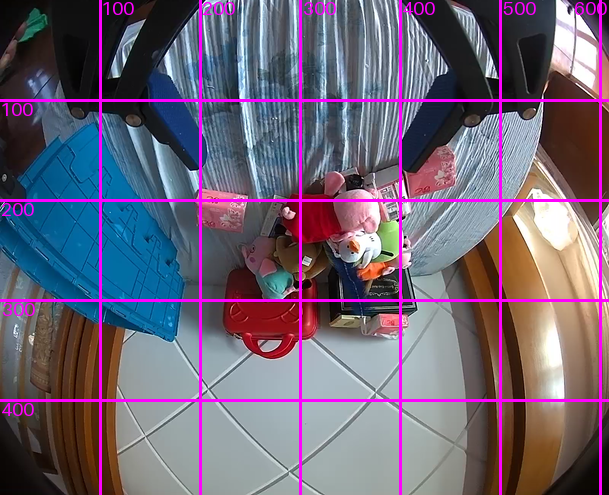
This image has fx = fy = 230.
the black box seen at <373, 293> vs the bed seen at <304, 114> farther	The black box
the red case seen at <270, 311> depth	0.60 metres
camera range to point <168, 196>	0.47 metres
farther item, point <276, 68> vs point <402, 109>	Point <402, 109>
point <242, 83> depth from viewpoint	0.30 metres
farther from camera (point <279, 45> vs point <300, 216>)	Point <300, 216>
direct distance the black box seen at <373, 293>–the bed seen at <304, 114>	0.48 metres
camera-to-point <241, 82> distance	0.30 metres
